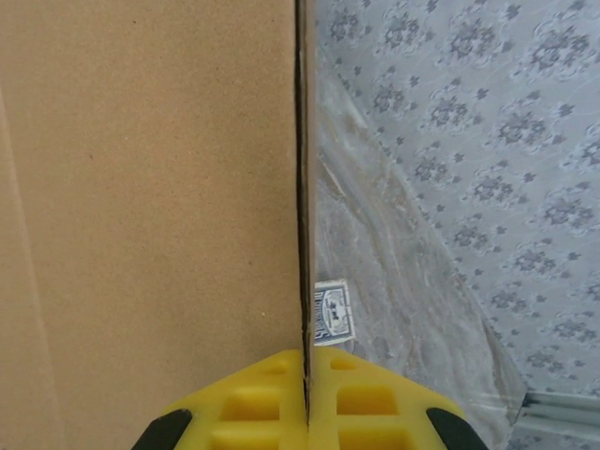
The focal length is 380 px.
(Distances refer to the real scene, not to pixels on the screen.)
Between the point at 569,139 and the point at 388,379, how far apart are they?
445mm

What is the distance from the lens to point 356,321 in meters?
0.435

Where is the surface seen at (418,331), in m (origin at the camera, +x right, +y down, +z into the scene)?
(0.154, 0.139, 0.485)

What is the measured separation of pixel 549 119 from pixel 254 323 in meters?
0.434

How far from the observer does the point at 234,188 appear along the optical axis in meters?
0.102

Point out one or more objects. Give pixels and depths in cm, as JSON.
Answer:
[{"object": "paper box", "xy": [149, 187], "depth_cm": 11.0}, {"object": "small white-and-dark card", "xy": [333, 313], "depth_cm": 39.5}]

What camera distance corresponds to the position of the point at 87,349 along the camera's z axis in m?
0.137

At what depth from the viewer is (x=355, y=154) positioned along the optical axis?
1.651ft

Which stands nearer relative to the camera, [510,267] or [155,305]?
[155,305]

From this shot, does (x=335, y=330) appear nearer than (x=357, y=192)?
Yes

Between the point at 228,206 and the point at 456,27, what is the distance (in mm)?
429

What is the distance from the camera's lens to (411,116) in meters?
0.508

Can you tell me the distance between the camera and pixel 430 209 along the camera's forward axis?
0.561 metres

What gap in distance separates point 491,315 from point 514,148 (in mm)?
279

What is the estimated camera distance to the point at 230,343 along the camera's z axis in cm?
11.4

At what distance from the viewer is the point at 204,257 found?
0.363ft

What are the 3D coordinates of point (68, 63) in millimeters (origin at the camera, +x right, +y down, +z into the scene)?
(-68, -47, 109)

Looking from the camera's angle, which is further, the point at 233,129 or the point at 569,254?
the point at 569,254
